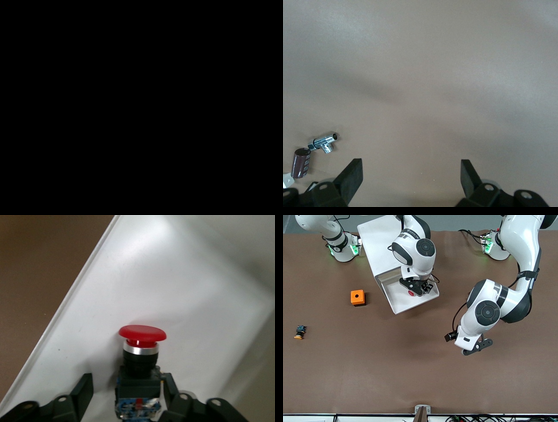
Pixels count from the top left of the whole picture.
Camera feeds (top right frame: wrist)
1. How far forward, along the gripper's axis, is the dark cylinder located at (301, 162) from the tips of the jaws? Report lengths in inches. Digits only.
7.5
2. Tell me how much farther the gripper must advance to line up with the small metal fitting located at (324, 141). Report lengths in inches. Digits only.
7.4
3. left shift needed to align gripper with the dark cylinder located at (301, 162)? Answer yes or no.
Yes.
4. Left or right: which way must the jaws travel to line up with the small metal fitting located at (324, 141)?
left
